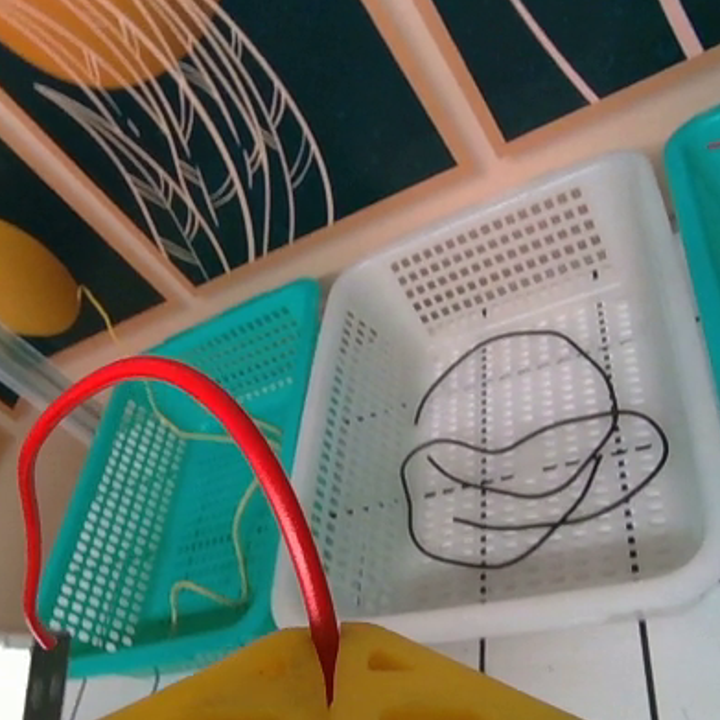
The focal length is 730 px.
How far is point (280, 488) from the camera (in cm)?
9.6
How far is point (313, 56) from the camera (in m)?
0.563
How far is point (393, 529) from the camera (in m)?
0.546
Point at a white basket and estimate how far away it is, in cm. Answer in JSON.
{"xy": [571, 256], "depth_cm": 57.3}
